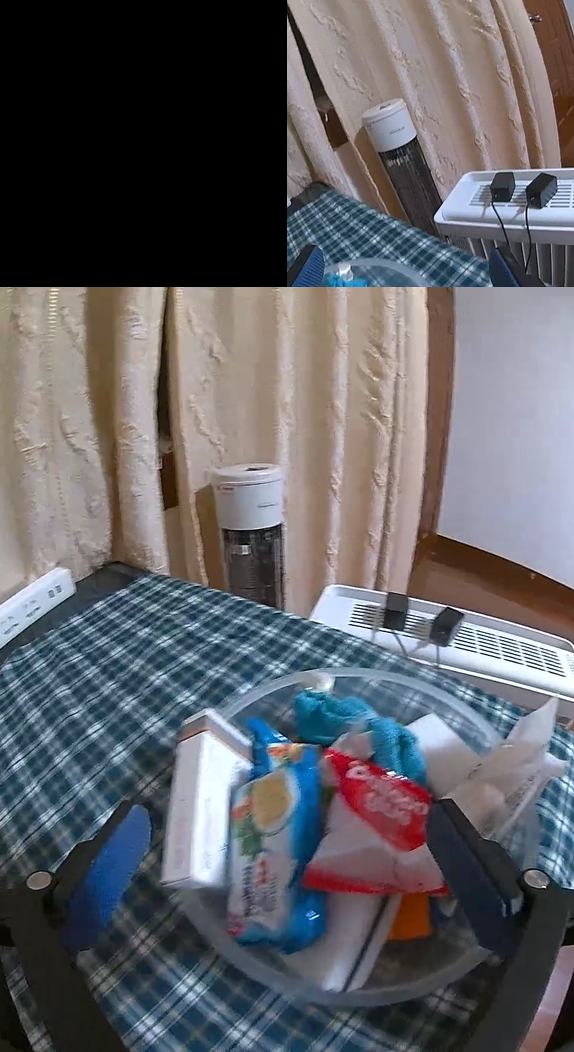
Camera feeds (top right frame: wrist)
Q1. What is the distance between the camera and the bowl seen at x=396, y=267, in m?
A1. 0.256 meters

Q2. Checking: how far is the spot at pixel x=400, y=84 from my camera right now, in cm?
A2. 70.2 centimeters

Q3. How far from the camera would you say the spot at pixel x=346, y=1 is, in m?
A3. 0.627 meters

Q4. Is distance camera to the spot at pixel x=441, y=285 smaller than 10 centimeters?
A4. nope

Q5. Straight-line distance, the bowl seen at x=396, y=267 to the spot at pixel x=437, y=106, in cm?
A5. 66.9 centimeters

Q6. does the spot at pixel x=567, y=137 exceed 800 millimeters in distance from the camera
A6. yep

